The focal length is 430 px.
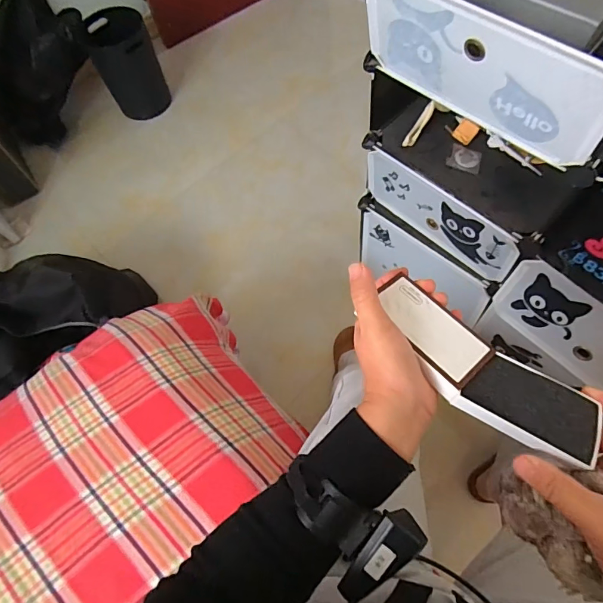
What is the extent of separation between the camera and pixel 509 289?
792 millimetres

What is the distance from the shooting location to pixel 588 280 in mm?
672

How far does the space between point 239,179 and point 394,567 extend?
4.618 feet

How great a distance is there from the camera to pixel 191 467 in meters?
0.60

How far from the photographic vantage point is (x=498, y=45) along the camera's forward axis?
0.48 metres

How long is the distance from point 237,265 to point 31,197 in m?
0.84

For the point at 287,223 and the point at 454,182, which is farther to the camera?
the point at 287,223

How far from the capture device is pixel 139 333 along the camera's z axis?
0.73 metres

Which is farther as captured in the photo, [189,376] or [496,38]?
[189,376]

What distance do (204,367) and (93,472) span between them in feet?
0.69

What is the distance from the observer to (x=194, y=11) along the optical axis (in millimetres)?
1813

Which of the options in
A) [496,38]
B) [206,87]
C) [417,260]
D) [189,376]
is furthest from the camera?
[206,87]

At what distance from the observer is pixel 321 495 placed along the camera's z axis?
315mm

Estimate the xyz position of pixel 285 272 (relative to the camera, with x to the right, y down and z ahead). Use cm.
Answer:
(-4.8, -9.1, 133.0)

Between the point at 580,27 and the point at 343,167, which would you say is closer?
the point at 580,27

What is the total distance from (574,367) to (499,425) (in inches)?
22.66

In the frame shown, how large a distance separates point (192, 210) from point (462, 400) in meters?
1.38

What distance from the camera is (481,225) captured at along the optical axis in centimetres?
77.0

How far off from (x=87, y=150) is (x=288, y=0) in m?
1.11

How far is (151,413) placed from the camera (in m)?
0.64

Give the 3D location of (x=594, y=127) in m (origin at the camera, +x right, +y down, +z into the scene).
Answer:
(0.333, -0.198, 0.475)

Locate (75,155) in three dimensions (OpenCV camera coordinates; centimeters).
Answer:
(-85.2, -55.2, 163.4)

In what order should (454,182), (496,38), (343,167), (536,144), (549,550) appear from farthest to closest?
(343,167), (454,182), (536,144), (496,38), (549,550)
